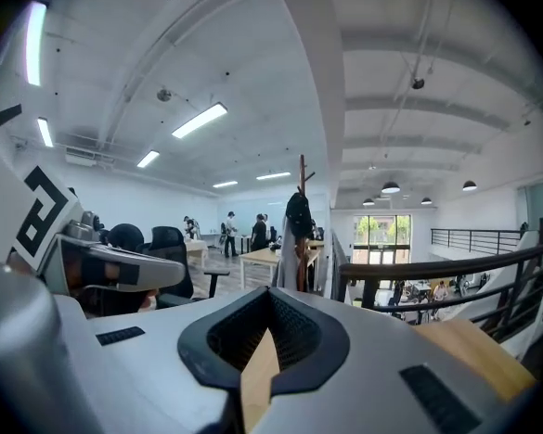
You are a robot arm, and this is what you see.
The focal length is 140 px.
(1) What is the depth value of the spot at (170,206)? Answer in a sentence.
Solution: The spot at (170,206) appears at a camera distance of 441 cm.
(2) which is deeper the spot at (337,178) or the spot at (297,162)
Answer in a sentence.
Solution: Looking at the spot at (337,178) and the spot at (297,162), the one further back is the spot at (297,162).
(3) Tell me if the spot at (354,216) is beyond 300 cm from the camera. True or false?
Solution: true
